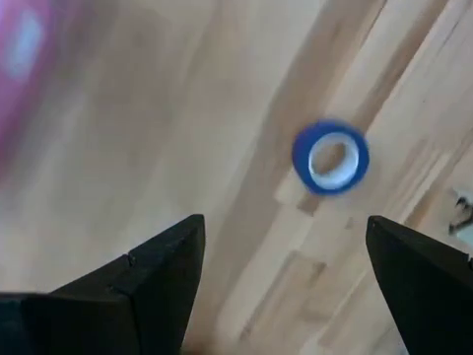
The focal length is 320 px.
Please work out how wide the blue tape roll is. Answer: 0.060 metres
